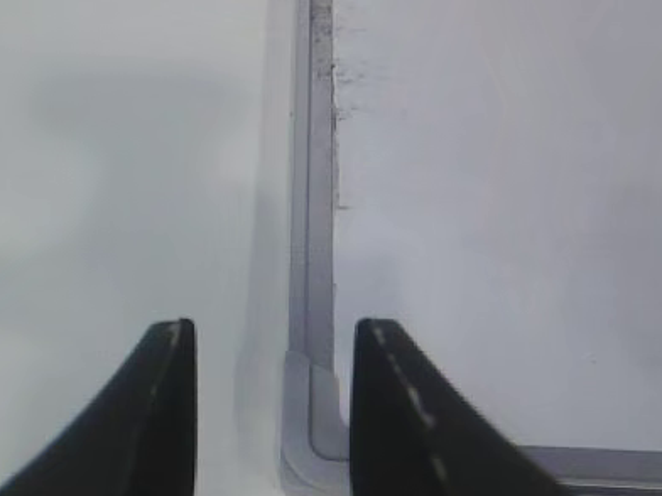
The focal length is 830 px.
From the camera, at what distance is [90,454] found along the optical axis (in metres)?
0.082

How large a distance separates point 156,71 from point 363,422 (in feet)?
1.048

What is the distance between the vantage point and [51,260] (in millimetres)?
344

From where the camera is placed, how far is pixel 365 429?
109mm

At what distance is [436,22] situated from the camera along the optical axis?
414 millimetres

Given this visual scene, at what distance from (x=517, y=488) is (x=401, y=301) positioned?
10.22 inches

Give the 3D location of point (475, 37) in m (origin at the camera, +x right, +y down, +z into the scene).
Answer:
(0.071, -0.104, 0.410)

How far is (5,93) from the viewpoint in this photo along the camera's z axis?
0.386m

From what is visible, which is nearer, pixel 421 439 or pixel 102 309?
pixel 421 439

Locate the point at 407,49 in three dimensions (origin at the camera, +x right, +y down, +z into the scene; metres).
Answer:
(0.038, -0.097, 0.404)

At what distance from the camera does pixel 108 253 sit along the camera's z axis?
0.347 meters

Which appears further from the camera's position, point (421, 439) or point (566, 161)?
point (566, 161)

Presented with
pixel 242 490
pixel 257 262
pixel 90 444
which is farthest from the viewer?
pixel 257 262

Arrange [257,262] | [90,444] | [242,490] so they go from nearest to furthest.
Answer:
[90,444]
[242,490]
[257,262]

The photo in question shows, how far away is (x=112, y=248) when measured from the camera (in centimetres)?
34.8

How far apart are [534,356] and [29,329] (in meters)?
0.197

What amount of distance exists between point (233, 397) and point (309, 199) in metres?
0.091

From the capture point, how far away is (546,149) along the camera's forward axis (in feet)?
1.244

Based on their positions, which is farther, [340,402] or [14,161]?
[14,161]

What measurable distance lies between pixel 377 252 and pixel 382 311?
0.086 feet

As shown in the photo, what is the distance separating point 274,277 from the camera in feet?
1.136

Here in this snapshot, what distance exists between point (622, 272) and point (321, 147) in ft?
0.440

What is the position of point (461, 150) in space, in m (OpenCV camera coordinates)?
(0.058, -0.044, 0.377)
